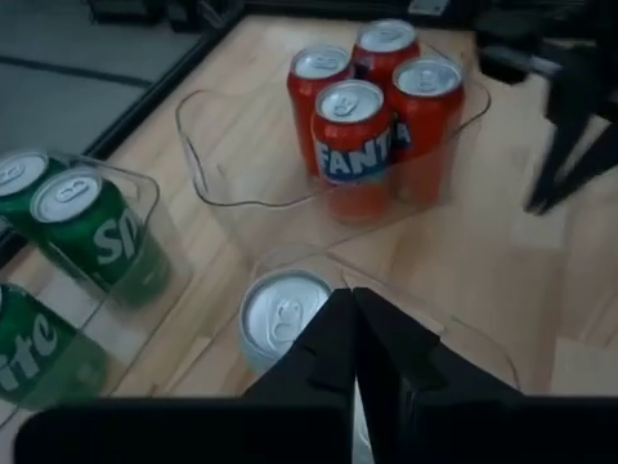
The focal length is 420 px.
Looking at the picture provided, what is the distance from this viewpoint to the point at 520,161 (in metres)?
0.437

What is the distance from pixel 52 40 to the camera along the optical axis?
2.718 metres

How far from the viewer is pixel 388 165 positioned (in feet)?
1.173

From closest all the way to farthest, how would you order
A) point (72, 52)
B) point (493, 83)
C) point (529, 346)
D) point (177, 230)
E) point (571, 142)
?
point (571, 142) < point (529, 346) < point (177, 230) < point (493, 83) < point (72, 52)

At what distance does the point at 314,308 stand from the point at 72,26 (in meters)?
3.371

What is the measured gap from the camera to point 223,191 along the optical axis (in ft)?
1.533

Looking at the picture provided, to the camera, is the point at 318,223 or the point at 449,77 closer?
the point at 449,77

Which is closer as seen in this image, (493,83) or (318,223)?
(318,223)

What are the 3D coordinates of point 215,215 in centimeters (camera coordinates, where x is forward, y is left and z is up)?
(44.7, 10.0, 1.7)

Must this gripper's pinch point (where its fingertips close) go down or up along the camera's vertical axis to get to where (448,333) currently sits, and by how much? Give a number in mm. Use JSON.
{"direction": "down", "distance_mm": 62}

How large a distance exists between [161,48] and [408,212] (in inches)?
98.40

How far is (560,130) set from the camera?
24.5 centimetres

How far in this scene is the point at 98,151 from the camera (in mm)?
523

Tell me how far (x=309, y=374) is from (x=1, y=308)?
0.274 metres

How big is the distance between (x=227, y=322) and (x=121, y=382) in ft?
0.324

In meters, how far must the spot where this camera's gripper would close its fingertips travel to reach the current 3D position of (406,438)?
0.048

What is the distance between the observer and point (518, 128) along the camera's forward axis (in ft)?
1.537

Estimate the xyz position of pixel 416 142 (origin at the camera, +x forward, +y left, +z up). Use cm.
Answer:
(34.2, -8.8, 7.3)

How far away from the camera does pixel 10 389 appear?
10.70 inches

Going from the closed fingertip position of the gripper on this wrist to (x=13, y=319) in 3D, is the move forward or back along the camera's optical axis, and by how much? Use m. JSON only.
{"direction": "forward", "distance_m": 0.150}

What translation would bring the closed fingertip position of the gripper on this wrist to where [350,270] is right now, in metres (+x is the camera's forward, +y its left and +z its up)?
(0.276, -0.028, -0.015)

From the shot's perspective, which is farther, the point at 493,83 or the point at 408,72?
the point at 493,83

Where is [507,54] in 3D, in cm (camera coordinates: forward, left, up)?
(27.1, -13.0, 11.5)

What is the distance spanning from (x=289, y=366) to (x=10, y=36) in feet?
12.157

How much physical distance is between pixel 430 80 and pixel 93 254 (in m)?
0.295

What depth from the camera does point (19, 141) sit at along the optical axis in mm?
2078

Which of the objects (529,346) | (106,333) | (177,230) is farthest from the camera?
(177,230)
